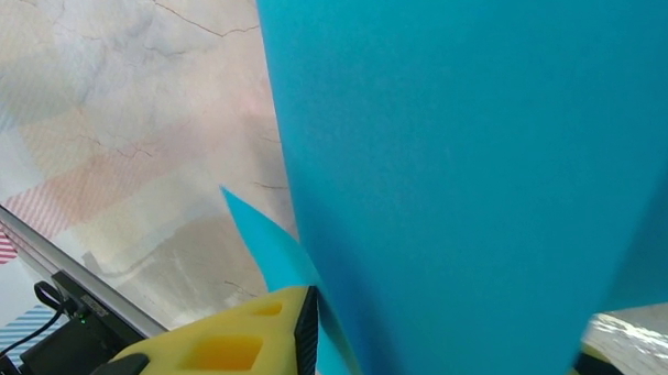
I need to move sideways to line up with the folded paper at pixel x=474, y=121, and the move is 2.1 centimeters right.
